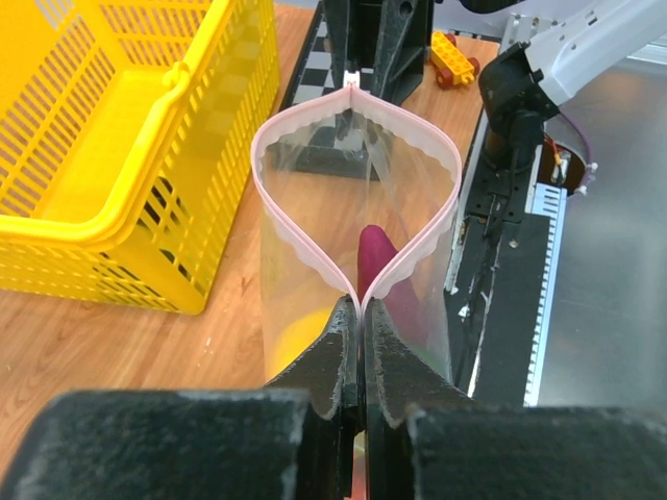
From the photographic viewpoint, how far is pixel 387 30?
0.890 feet

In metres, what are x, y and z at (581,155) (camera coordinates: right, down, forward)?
(0.328, -0.125, 0.573)

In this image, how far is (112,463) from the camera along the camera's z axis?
32 mm

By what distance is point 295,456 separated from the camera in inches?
1.24

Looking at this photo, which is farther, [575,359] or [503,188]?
[503,188]

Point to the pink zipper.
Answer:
(282,221)

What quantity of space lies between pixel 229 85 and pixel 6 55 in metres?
0.280

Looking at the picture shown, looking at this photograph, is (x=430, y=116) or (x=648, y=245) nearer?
(x=648, y=245)

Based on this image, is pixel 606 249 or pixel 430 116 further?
pixel 430 116

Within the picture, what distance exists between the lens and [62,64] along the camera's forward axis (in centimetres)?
61.3

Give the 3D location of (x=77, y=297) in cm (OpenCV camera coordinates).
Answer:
(-28.0, 5.2, 51.3)

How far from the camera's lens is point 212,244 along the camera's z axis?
502 mm

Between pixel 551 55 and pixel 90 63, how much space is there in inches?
23.86

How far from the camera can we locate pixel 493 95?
46.9 centimetres

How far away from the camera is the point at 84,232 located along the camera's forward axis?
0.289m

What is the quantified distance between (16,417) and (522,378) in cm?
52.4

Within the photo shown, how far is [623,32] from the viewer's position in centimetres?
39.6

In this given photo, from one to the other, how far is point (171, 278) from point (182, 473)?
1.346ft
